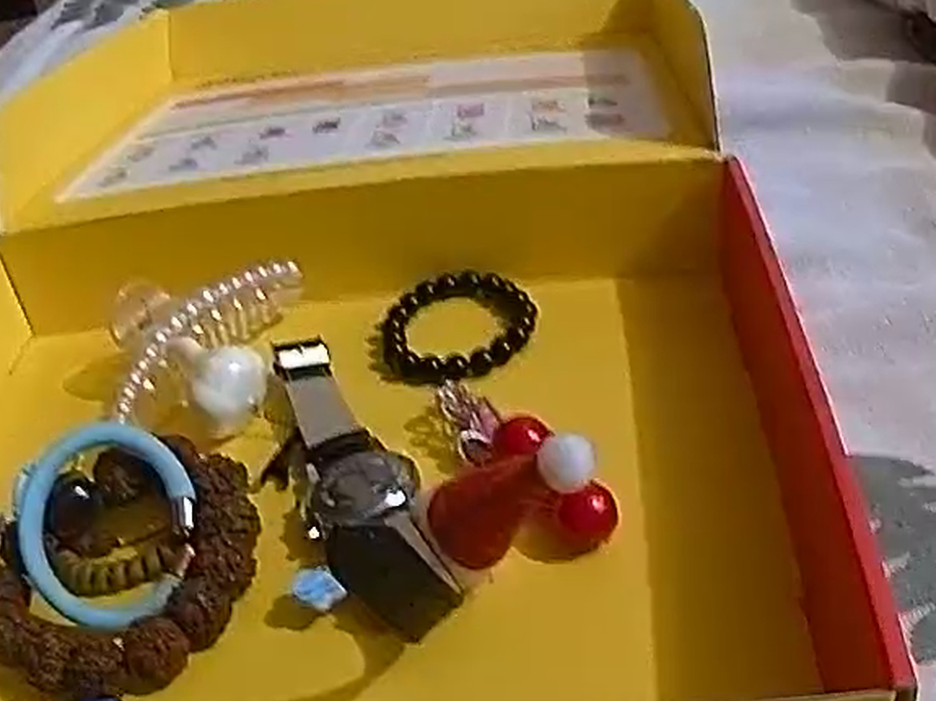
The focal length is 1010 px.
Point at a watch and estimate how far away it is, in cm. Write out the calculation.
Pixel: (362, 493)
Endpoints: (303, 509), (415, 466)
Span in the image = sqrt((415 - 303)^2 + (509 - 466)^2) = 120 px
Real span ≈ 3.7 cm
Distance = focal length * real span / span in the image = 1010 * 3.7 / 120 = 31.1 cm
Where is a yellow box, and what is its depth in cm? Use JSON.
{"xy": [715, 670], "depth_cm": 25.9}
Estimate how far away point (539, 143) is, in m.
0.41
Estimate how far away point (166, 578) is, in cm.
28.8
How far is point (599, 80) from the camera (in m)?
0.50
